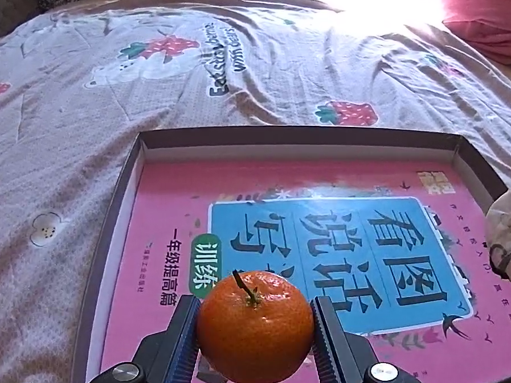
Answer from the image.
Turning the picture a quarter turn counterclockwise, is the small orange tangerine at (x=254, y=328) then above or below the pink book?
above
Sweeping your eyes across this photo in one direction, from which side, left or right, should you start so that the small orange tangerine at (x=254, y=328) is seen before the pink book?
right
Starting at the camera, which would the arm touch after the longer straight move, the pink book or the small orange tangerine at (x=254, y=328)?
the pink book
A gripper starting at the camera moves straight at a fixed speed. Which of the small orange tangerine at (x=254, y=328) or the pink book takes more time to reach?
the pink book
